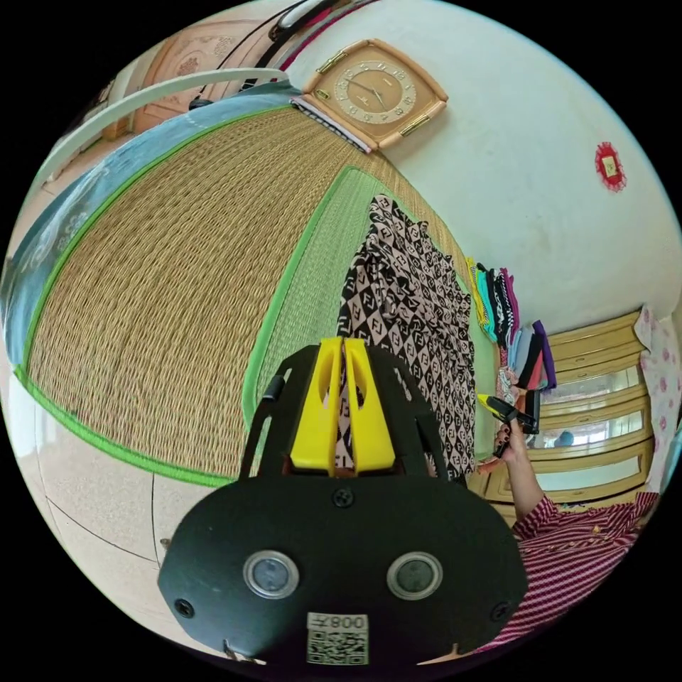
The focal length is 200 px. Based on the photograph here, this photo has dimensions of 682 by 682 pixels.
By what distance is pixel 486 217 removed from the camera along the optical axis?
2.330 feet

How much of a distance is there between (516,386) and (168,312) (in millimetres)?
1742

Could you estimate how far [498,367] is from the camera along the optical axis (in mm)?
1107

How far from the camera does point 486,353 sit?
916mm

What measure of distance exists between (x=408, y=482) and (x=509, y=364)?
5.199 ft

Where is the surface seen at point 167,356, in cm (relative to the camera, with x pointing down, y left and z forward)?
(0.9, 17.2, 14.7)

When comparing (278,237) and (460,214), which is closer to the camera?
(278,237)

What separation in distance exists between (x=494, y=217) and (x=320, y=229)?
984 mm

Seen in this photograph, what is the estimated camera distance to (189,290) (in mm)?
171

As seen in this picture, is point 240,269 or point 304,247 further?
point 304,247

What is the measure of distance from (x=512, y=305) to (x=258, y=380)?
1.108 metres

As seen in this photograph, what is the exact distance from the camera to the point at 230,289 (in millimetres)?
202

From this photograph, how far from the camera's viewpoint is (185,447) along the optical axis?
13.9 cm

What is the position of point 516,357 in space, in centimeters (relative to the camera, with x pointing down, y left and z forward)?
(8.1, -126.2, 113.0)

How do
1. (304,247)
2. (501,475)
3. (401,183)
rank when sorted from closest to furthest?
(304,247) → (401,183) → (501,475)

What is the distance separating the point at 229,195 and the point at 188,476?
35.5cm

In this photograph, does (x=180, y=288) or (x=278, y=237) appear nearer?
(x=180, y=288)

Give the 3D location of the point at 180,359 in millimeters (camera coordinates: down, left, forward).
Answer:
(12, 161, 155)

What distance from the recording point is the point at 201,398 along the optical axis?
16.2cm

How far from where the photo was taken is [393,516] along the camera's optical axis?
0.137 ft

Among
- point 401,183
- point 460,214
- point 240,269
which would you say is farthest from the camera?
point 460,214

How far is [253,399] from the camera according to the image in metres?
0.194

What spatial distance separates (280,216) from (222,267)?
0.446 ft
